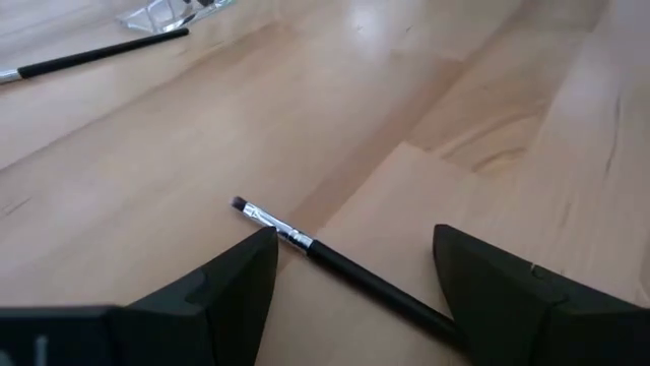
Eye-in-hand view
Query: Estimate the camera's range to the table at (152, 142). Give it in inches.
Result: 5.5
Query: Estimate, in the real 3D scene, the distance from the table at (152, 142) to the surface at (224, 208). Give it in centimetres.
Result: 5.2
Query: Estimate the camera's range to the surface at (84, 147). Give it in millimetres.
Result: 140
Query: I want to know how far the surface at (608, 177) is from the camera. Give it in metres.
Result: 0.112
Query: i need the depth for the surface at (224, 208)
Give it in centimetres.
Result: 11.6
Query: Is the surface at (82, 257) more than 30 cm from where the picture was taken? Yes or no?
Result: No.
